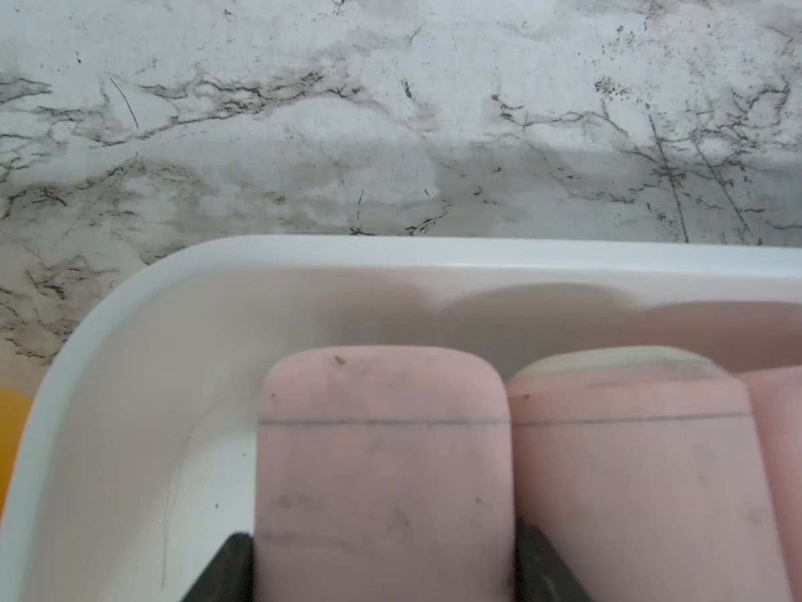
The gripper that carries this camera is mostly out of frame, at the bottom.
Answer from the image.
Determine the lateral and vertical displacement of the end effector required to align it with the pink pencil sharpener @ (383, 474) in the tool frame. [centimeters] Answer in a sentence.
Aiming the tool tip at the pink pencil sharpener without moving forward requires 0.0 centimetres right and 2.1 centimetres up.
What's the camera depth reading for the pink pencil sharpener, in centimeters? Answer in a sentence.
The distance between the lens and the pink pencil sharpener is 8.9 centimetres.
